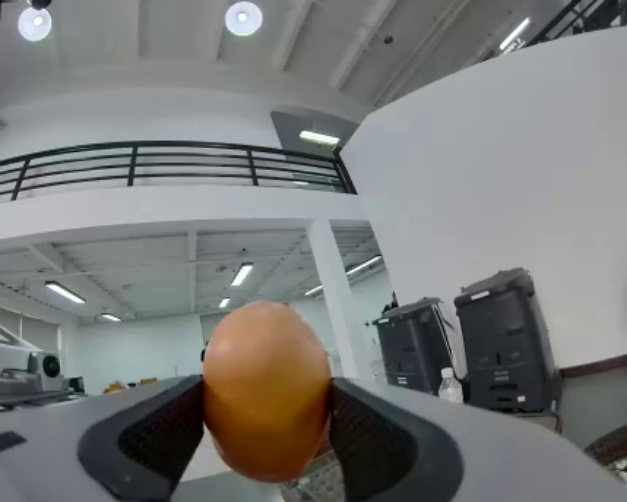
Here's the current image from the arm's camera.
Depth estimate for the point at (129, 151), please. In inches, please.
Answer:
The point at (129, 151) sits about 75 in away.
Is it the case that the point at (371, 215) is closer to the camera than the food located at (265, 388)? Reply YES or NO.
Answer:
NO
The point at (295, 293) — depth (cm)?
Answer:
Close to 614 cm.
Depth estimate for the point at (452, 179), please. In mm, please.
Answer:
2042 mm or so.
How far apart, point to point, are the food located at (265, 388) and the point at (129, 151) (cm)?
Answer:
Around 303 cm, point to point.
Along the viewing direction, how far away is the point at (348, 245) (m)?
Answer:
Depth: 4.37 m.
